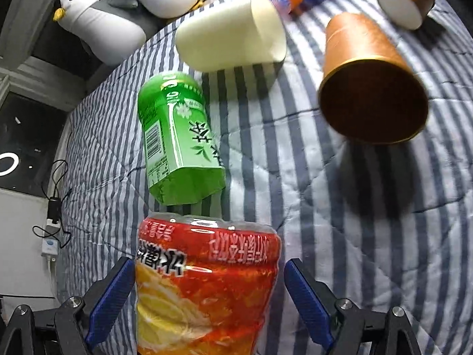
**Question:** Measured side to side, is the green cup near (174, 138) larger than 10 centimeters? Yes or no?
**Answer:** No.

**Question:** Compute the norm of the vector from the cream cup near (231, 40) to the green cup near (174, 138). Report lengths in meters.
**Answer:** About 0.103 meters.

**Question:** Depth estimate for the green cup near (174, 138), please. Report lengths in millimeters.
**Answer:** About 141 millimeters.

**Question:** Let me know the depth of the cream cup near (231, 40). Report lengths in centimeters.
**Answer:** About 13.7 centimeters.

